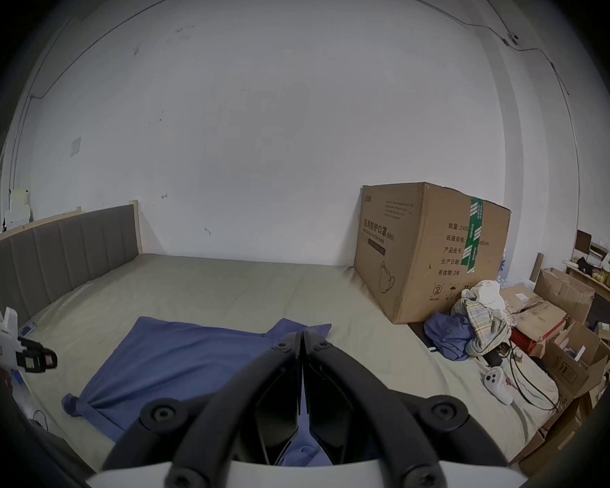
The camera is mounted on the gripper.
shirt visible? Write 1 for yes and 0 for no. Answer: 1
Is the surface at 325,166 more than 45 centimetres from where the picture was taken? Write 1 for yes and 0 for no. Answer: 1
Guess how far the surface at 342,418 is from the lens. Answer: Looks like 5.9 centimetres.
